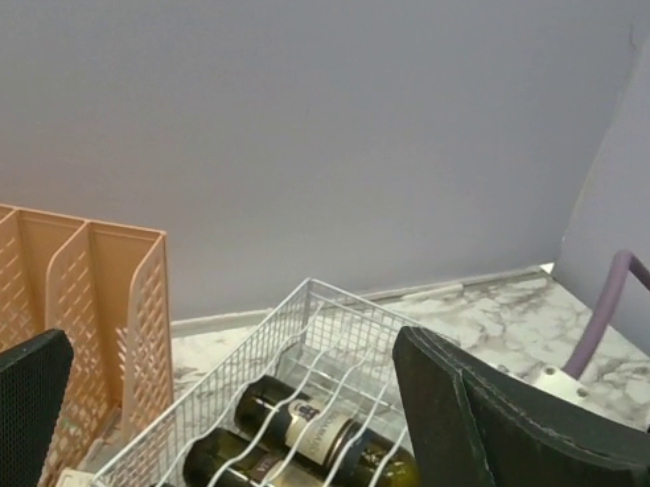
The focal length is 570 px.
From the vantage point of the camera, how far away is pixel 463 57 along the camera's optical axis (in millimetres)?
809

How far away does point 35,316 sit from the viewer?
61.3 cm

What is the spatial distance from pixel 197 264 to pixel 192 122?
0.703 ft

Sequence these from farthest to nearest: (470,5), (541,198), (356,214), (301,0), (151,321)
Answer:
(541,198) > (356,214) > (470,5) > (301,0) > (151,321)

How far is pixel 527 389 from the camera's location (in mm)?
103

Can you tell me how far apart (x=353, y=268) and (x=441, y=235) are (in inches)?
6.33

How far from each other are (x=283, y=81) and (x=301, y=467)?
18.16 inches

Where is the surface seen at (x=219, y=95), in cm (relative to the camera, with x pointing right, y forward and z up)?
(-13.0, 70.1, 18.1)

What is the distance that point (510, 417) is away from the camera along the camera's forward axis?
8.9cm

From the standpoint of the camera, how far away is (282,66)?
28.03 inches

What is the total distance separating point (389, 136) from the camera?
2.731ft

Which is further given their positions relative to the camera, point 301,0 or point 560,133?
point 560,133

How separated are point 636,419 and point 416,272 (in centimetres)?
37.6

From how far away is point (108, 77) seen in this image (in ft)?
2.084

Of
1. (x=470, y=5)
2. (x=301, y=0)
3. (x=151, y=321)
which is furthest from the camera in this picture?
(x=470, y=5)

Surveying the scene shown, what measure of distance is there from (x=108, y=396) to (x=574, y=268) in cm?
84.0

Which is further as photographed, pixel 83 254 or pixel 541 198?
pixel 541 198

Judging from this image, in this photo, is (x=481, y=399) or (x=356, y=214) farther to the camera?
(x=356, y=214)

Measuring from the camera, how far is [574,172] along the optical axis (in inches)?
40.15

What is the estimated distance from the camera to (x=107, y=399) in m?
0.662

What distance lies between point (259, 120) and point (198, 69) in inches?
4.10

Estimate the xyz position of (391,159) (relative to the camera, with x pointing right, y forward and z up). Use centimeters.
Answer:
(9.4, 85.5, 12.2)

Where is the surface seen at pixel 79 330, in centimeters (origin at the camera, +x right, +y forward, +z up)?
(-25.5, 56.7, -9.1)
